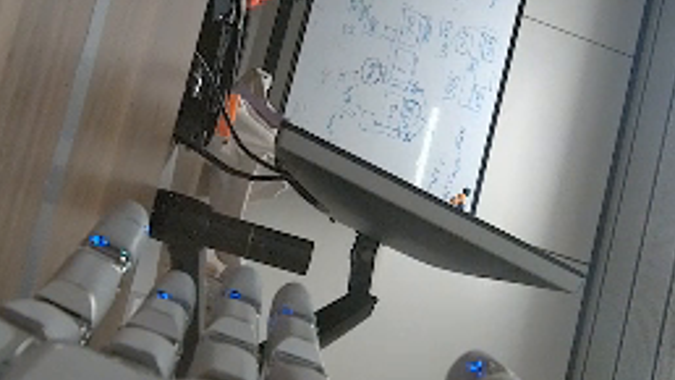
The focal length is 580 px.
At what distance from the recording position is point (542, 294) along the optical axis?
7.956 ft

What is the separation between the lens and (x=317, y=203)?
0.709 metres

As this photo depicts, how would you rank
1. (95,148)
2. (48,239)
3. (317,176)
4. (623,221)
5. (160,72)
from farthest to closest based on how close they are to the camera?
(623,221)
(317,176)
(160,72)
(95,148)
(48,239)

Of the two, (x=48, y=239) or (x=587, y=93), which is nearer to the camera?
(x=48, y=239)

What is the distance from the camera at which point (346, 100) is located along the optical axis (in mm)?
2080

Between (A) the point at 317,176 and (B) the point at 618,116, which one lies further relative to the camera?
(B) the point at 618,116

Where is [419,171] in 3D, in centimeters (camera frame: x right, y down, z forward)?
(29.4, -5.5, 208.0)

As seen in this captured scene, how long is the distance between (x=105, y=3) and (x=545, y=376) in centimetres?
245.3

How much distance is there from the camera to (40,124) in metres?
0.230

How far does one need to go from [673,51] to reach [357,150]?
134.6cm

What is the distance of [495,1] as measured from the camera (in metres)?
2.248

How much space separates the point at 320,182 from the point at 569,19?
89.85 inches

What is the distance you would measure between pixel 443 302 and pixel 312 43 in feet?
3.547

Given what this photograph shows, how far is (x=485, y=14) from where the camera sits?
7.321ft

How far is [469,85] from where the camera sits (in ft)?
7.122

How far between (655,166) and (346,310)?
1871mm

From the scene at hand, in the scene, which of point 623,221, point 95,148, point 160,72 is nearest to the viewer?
point 95,148

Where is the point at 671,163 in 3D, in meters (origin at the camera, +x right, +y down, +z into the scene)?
(1.233, -0.083, 2.165)

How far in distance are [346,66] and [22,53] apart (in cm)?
193.9

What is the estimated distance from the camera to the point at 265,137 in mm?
1416

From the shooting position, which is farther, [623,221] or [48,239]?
[623,221]

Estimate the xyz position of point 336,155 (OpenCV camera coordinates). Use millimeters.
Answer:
(-2, -31, 611)

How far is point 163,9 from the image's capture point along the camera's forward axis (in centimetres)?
37.6
